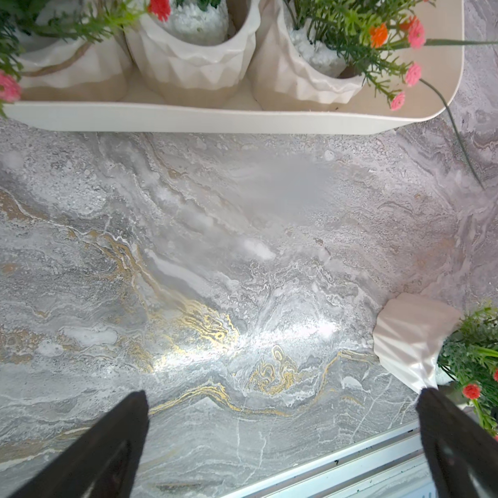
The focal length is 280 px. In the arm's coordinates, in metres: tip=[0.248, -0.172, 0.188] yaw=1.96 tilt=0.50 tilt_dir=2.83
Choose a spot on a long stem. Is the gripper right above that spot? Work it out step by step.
Long stem: at (446, 102)
Going straight down, the gripper lands at: (221, 285)
Error right in the picture ≈ 0.175 m
Error up in the picture ≈ 0.147 m
Picture right, in the arm's axes = (cos(yaw), sin(yaw)) = (cos(1.96), sin(1.96)) = (-0.379, 0.925)
Picture up, in the arm's axes = (-sin(yaw), cos(yaw)) = (-0.925, -0.379)
Move = error right × picture right + error up × picture up = 0.175 × (-0.379, 0.925) + 0.147 × (-0.925, -0.379) = (-0.202, 0.106) m
Target = tip + move = (0.248, -0.172) + (-0.202, 0.106) = (0.046, -0.066) m
Length of the move = √((-0.202)² + 0.106²) = 0.228 m
Lined up (within 0.02 m)? 0.228 ≥ 0.02, so no
